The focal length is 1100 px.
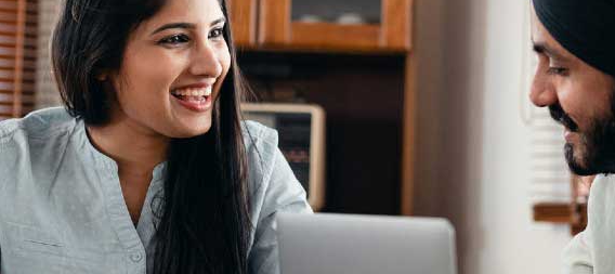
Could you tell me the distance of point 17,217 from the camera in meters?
1.56

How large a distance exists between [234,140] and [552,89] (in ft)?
1.93

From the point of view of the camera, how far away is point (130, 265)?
1.55m

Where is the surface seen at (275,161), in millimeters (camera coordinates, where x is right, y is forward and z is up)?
(-49, 1730, -39)

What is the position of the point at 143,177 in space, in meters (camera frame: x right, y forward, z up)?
(-0.24, 1.66, -0.06)

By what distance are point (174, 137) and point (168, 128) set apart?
3cm

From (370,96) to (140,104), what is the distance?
198cm

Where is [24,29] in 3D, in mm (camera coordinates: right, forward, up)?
(-870, 3540, 331)

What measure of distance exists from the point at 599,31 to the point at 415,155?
92.3 inches

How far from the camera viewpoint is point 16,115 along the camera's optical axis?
3.49 m

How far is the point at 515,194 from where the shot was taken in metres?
3.11

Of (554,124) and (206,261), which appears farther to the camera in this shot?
(554,124)

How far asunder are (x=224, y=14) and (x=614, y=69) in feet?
2.41

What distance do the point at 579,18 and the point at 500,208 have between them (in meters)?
2.15

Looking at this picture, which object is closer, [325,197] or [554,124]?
[554,124]

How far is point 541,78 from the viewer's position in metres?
1.22

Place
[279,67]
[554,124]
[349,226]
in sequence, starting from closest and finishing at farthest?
[349,226], [554,124], [279,67]

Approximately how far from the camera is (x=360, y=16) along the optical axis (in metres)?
3.23

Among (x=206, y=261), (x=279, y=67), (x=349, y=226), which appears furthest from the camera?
(x=279, y=67)

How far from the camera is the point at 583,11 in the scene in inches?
42.8

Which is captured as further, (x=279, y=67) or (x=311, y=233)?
(x=279, y=67)

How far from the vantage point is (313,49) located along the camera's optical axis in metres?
3.20

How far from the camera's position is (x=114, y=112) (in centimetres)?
166
